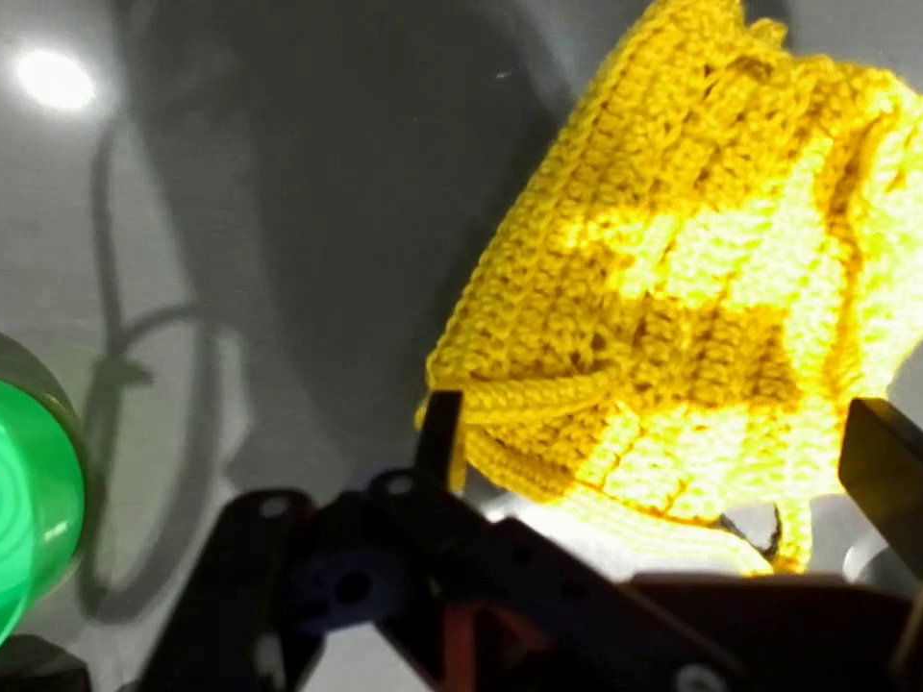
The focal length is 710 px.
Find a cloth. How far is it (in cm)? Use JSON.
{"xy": [700, 241], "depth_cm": 23.4}
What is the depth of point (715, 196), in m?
0.233
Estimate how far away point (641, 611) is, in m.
0.079
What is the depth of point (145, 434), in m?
0.283
